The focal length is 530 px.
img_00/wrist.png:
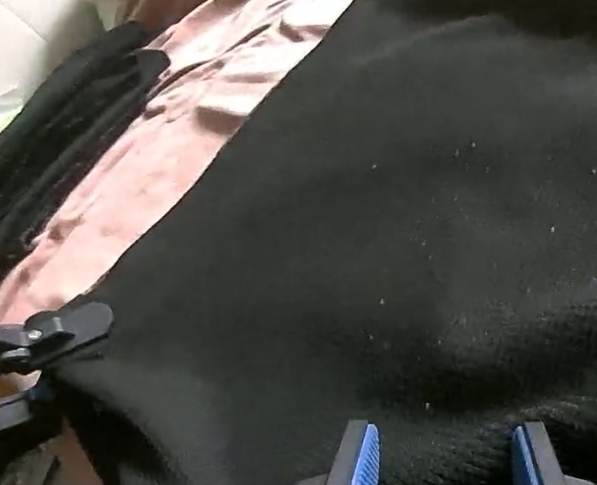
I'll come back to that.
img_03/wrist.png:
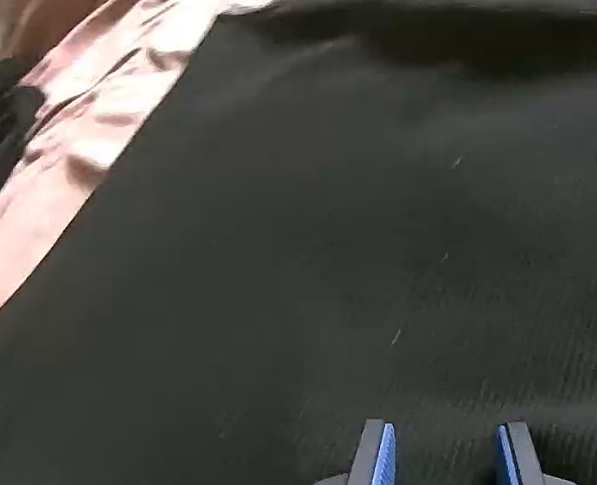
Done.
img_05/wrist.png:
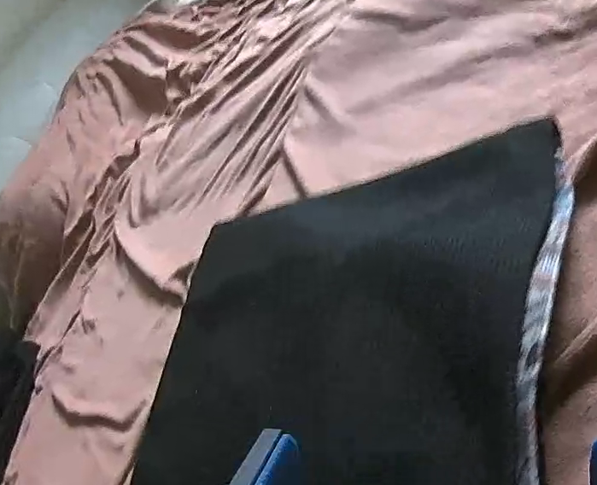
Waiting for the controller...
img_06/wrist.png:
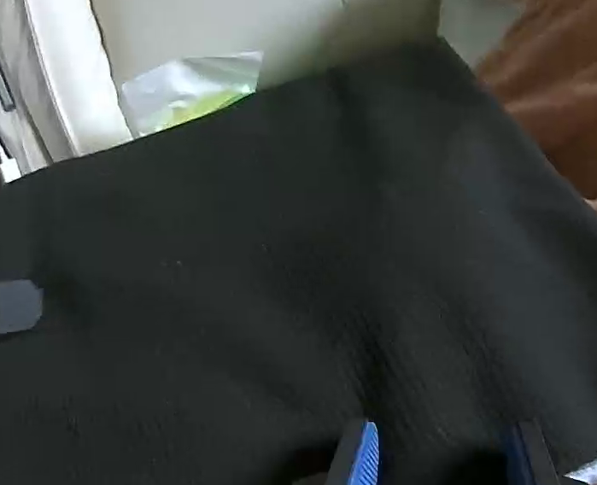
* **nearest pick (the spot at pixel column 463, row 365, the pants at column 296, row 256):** The spot at pixel column 463, row 365
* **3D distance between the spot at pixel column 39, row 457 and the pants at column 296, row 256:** 100 mm
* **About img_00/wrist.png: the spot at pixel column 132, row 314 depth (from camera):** 210 mm
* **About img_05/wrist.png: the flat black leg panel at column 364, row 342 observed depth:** 234 mm
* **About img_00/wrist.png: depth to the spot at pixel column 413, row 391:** 125 mm
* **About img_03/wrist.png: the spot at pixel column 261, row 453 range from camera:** 146 mm
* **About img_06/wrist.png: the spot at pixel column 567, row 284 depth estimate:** 133 mm
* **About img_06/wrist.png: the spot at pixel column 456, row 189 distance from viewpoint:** 161 mm
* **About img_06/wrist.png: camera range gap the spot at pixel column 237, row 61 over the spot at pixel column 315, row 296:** 330 mm
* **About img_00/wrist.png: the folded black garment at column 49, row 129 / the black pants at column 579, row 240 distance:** 420 mm
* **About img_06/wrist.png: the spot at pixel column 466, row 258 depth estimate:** 143 mm
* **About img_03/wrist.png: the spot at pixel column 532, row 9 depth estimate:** 171 mm
